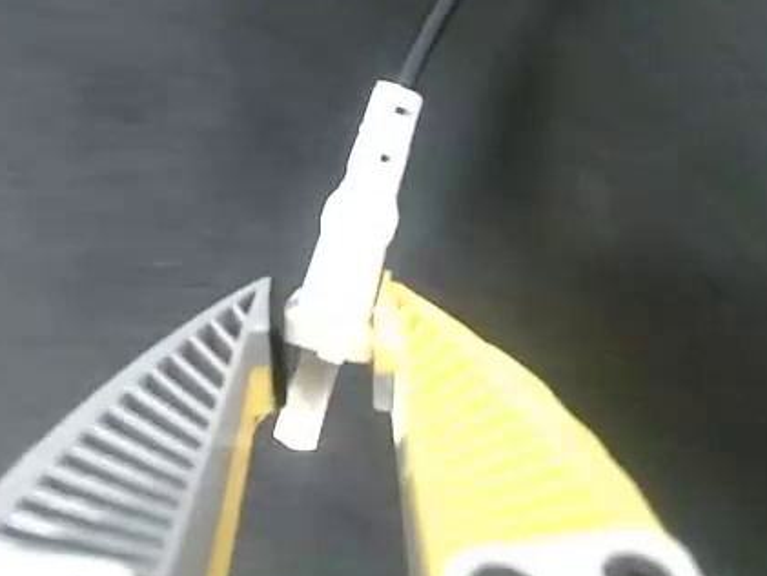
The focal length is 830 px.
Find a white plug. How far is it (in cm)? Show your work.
Pixel: (330, 308)
Endpoints: (310, 259), (382, 273)
Apparent size = √((382 − 310)² + (273 − 259)²) = 73 px
True size ≈ 1.1 cm
Distance = focal length × true size / apparent size = 830 × 1.1 / 73 = 12.5 cm
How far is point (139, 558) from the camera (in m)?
0.078
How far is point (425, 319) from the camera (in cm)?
11.6
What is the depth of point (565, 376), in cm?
15.1
